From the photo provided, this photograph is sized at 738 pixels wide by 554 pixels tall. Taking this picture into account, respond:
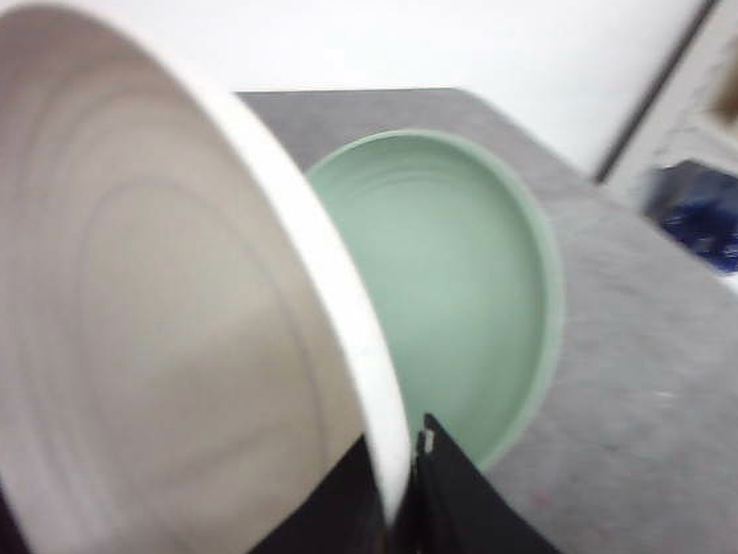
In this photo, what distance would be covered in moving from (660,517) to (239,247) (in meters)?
0.40

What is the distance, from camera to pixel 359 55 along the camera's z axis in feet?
2.53

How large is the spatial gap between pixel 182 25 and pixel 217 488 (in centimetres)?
55.6

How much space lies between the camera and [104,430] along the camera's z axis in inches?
7.88

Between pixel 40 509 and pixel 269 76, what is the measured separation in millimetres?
589

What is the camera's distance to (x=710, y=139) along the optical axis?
1.33 m

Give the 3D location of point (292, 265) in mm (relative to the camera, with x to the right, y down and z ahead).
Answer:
(-18, -3, 139)

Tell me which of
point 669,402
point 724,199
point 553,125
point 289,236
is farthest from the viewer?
point 724,199

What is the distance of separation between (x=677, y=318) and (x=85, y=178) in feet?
2.01

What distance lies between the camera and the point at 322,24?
0.71 m

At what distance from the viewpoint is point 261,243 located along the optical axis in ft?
0.47

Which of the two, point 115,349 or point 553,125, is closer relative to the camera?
point 115,349

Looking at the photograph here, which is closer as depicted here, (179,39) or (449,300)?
(449,300)

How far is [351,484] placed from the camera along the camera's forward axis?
0.309 ft

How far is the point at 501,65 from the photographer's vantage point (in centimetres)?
95.9

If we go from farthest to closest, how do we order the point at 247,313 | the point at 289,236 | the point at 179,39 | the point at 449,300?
the point at 179,39 > the point at 449,300 > the point at 247,313 > the point at 289,236

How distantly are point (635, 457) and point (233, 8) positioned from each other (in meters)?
0.56

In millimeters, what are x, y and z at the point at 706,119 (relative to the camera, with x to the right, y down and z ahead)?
(769, -358, 1346)

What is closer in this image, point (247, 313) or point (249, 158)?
point (249, 158)

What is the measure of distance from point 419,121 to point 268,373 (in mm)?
693

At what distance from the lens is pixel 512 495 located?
0.39m

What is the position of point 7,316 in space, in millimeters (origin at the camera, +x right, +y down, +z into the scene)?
(-121, 13, 211)

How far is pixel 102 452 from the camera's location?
20.2 centimetres
